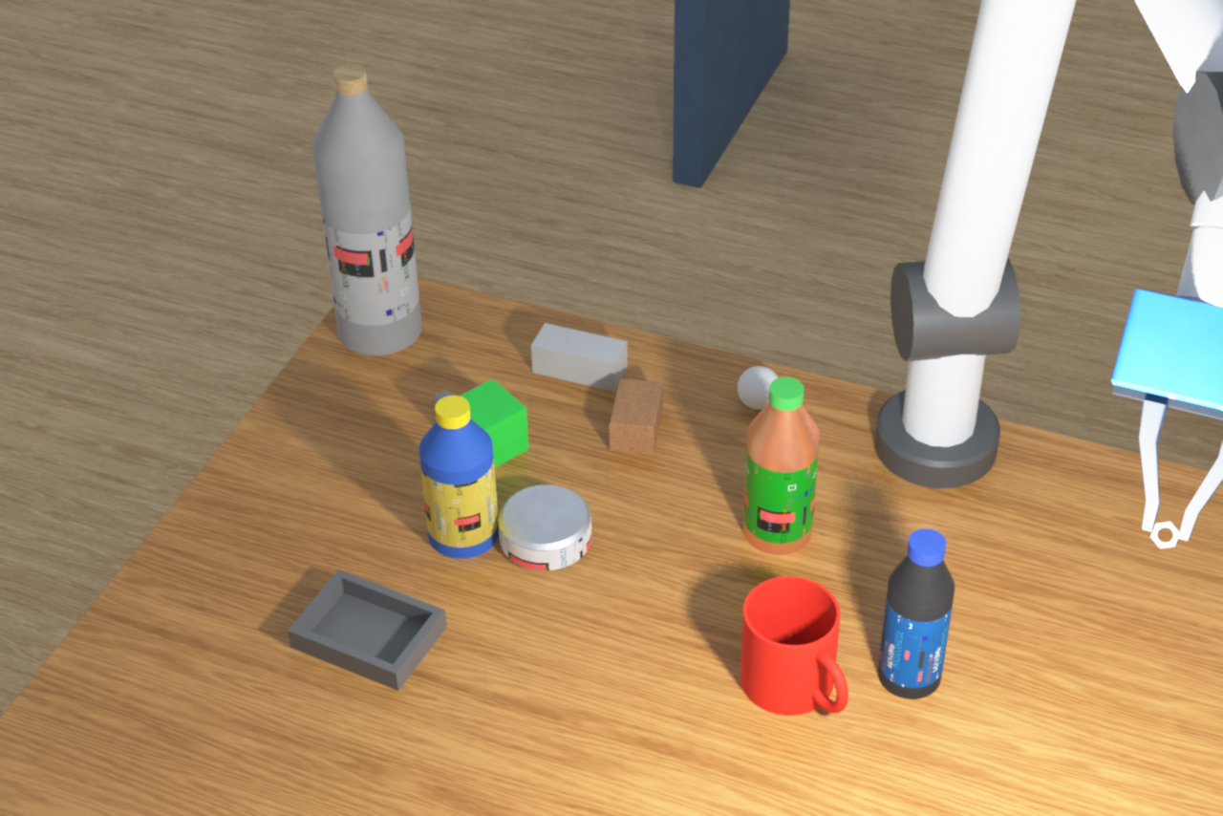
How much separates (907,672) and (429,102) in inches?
86.65

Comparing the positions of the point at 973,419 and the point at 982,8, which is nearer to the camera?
the point at 982,8

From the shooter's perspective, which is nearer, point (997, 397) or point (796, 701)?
point (796, 701)

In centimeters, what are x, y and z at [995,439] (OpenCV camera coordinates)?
(36.4, 2.9, 185.3)

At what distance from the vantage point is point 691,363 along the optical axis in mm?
1994

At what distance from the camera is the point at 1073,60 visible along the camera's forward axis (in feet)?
12.110

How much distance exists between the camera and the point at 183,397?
9.846 ft

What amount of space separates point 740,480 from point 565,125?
5.882ft

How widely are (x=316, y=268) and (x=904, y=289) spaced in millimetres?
1669

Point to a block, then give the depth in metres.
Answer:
(579, 356), 1.949 metres

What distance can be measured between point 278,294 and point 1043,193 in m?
1.317

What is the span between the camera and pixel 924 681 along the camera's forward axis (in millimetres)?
1648

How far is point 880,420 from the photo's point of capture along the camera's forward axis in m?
1.874

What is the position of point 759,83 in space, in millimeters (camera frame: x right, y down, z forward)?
(271, -595, 3582)

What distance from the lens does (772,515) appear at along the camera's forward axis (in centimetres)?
175.8

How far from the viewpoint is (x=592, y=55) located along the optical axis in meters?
3.725

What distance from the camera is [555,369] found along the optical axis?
1.972 m

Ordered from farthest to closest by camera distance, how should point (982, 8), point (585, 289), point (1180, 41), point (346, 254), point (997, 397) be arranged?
point (585, 289) > point (997, 397) > point (346, 254) > point (982, 8) > point (1180, 41)
